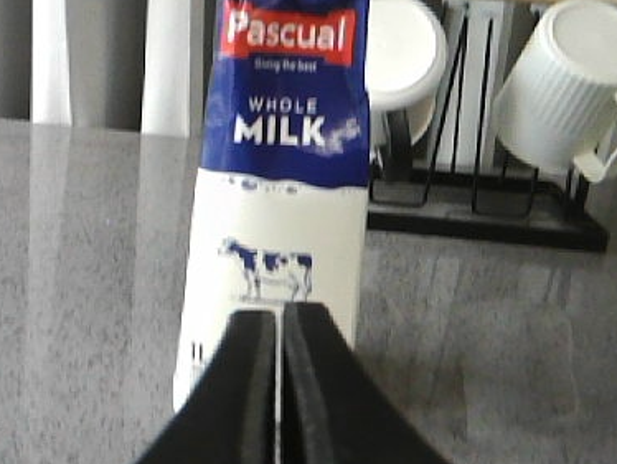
camera range to the black rack at (490, 212) - 63.0 cm
the spot at (365, 18) depth estimate - 29.5 cm
the spot at (230, 103) z distance from camera - 29.5 cm
farther from viewpoint the spot at (104, 27) vs the milk at (273, 212) - the spot at (104, 27)
measured distance the spot at (113, 0) to the milk at (273, 212) - 51.9 cm
the black rack at (490, 212) ↔ the spot at (207, 189) distance - 36.7 cm
